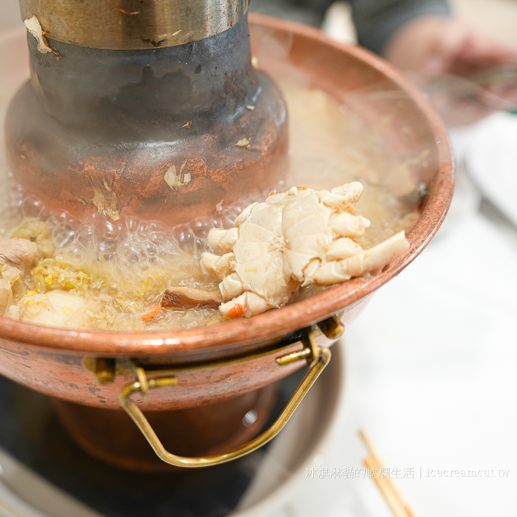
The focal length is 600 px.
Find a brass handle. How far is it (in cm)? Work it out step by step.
Location: (242, 448)
Edges: (143, 432), (327, 363)
Span in the image = √((327 - 143)² + (432 - 363)²) = 197 px
Actual span ≈ 9.7 cm
Distance = focal length × actual span / span in the image = 600 × 9.7 / 197 = 29.5 cm
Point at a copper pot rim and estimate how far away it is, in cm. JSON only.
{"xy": [143, 338], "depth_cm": 26.5}
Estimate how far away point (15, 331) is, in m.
0.273
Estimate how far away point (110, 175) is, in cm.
34.3
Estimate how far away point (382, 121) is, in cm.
44.2
